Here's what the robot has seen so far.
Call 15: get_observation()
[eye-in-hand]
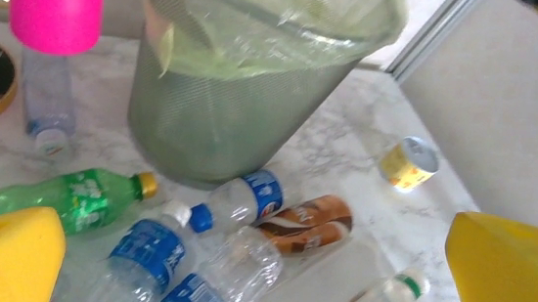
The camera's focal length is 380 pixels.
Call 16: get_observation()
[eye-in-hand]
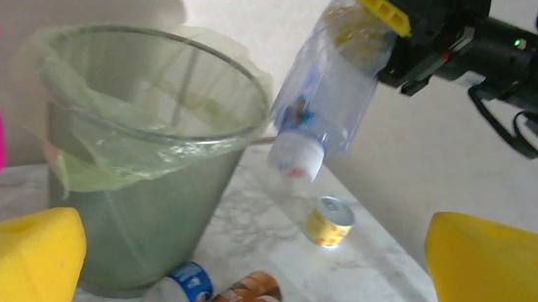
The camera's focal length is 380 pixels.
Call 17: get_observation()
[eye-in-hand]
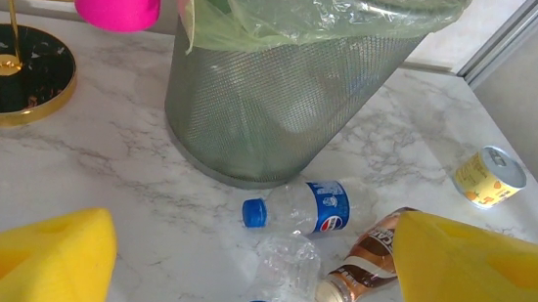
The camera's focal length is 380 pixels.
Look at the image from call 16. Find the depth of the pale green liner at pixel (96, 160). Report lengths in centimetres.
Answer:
The pale green liner at pixel (96, 160) sits about 34.5cm away.
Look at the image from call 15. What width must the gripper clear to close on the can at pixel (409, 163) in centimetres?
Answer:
roughly 9.3cm
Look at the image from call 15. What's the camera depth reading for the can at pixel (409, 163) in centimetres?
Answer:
Somewhere near 61.5cm.
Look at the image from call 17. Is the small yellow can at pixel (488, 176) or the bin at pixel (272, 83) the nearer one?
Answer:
Should be the bin.
